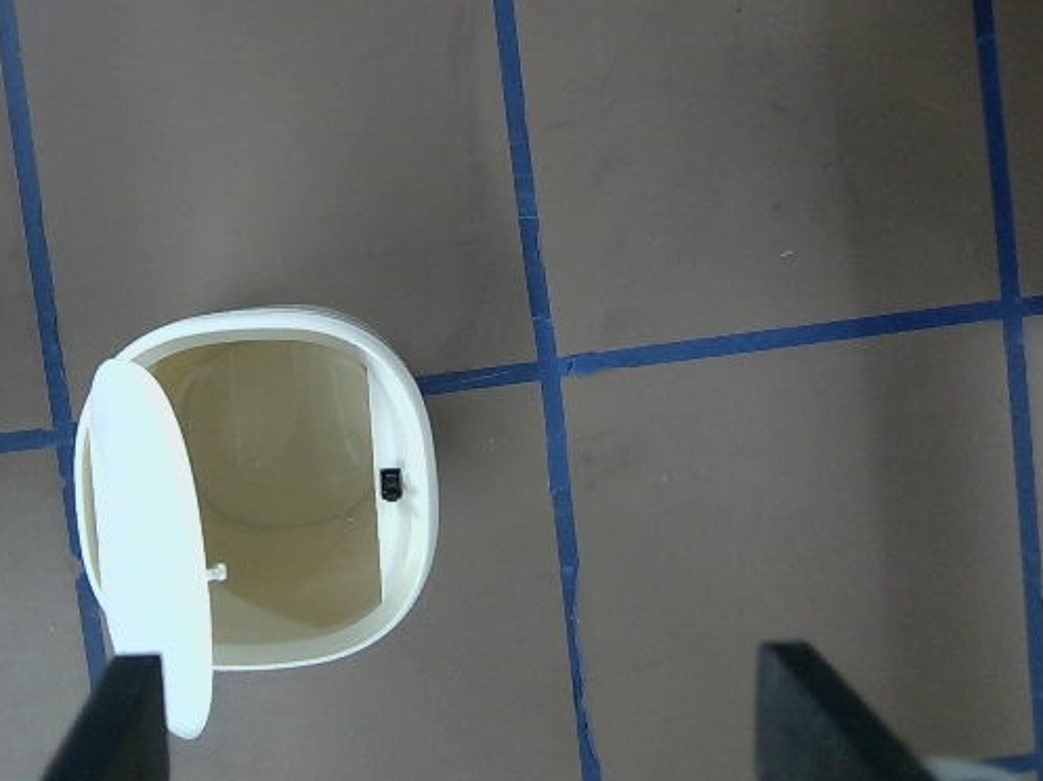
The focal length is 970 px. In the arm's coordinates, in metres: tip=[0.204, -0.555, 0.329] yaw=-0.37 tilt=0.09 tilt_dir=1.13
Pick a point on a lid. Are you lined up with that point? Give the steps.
Lid: at (152, 588)
Going straight down, the gripper lands at: (415, 479)
Gap right in the image ≈ -0.096 m
Gap up in the image ≈ -0.037 m
Image right, in the arm's axes = (cos(yaw), sin(yaw)) = (cos(-0.37), sin(-0.37)) = (0.932, -0.362)
Image up, in the arm's axes = (-sin(yaw), cos(yaw)) = (0.362, 0.932)
Move = gap right × image right + gap up × image up = -0.096 × (0.932, -0.362) + (-0.037) × (0.362, 0.932) = (-0.103, 0.000) m
Target = tip + move = (0.204, -0.555) + (-0.103, 0.000) = (0.101, -0.555) m
Distance to move = √((-0.103)² + 0.000²) = 0.103 m
Lined up (within 0.02 m)? 0.103 ≥ 0.02, so no
